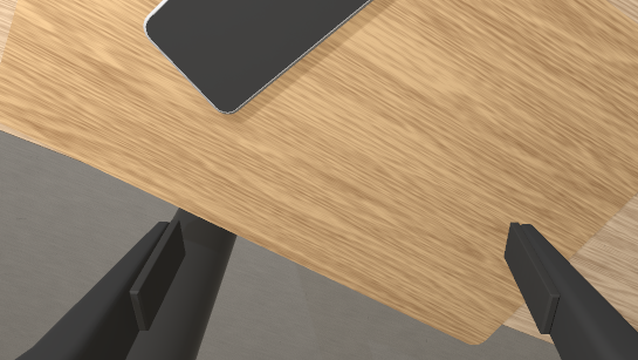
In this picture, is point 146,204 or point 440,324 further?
point 146,204

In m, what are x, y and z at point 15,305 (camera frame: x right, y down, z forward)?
(-0.961, 0.398, 1.586)

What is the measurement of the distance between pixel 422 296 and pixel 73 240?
1.344 metres

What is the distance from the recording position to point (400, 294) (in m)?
0.381

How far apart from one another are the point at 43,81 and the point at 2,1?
0.158ft

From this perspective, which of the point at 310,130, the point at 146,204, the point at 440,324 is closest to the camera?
the point at 310,130

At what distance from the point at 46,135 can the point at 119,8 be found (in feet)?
0.339

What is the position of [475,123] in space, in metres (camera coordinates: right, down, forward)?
(0.102, -0.037, 0.311)

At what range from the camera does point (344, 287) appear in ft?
4.927

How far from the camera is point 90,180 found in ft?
4.449

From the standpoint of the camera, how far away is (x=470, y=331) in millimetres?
397

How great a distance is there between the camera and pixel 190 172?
0.337 meters

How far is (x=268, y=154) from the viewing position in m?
0.328

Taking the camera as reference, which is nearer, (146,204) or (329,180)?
(329,180)

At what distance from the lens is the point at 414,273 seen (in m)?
0.371

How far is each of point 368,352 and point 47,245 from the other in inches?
41.47

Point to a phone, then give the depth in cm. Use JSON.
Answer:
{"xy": [255, 24], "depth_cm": 28.0}

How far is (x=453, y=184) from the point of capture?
333mm
